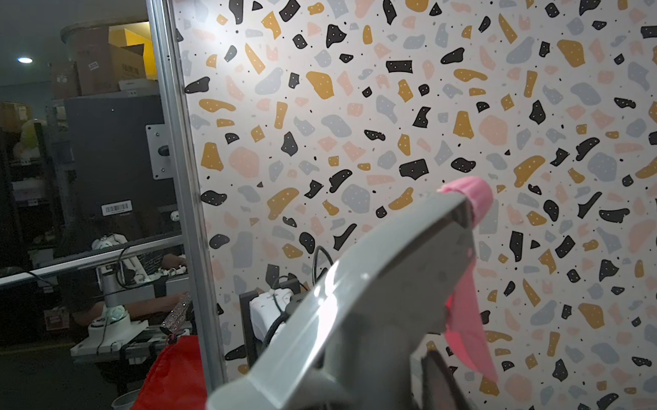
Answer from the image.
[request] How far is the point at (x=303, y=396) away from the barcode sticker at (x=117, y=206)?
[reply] 822 mm.
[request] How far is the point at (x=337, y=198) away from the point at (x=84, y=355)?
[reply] 1016 mm.
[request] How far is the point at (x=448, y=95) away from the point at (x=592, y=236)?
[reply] 398 mm.
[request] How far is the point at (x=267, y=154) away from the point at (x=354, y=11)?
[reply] 311 mm.
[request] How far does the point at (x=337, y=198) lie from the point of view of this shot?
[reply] 685 mm.
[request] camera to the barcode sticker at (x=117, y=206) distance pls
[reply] 773 mm.
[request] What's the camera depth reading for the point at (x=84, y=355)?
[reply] 1193 mm.
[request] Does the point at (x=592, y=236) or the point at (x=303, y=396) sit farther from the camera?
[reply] The point at (x=592, y=236).
